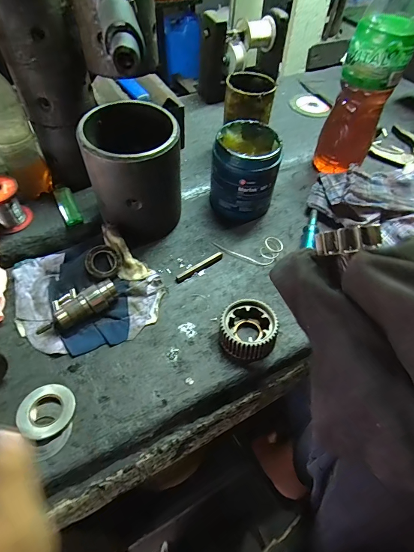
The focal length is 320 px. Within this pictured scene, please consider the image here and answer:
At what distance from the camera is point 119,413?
0.313m

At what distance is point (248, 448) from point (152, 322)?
39.5 cm

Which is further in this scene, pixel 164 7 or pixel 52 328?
pixel 164 7

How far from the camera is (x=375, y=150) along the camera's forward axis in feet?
1.911

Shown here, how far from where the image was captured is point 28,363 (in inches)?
13.47

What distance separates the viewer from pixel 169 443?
0.319 meters

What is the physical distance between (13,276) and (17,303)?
3.9cm

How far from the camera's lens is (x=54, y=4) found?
0.344 meters

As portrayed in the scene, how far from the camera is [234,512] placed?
3.007ft

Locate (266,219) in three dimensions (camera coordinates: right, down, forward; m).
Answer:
(0.089, -0.084, 0.479)

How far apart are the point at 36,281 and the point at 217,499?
86.9cm

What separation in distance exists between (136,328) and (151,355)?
0.120ft

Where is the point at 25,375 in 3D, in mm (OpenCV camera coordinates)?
(-186, 103, 334)

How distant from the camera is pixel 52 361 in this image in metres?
0.344

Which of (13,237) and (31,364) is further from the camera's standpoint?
(13,237)

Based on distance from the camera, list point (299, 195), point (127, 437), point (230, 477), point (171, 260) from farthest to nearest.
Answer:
point (230, 477) → point (299, 195) → point (171, 260) → point (127, 437)

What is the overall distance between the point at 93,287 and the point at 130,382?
0.111m

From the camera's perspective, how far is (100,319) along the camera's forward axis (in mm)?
368

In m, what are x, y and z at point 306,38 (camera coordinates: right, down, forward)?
(0.259, -0.615, 0.843)

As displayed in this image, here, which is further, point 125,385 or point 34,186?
point 34,186

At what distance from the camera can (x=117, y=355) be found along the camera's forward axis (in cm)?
35.1

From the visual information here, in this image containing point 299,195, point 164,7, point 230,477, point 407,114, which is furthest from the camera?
point 164,7

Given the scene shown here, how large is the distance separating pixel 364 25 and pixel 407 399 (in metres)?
0.450
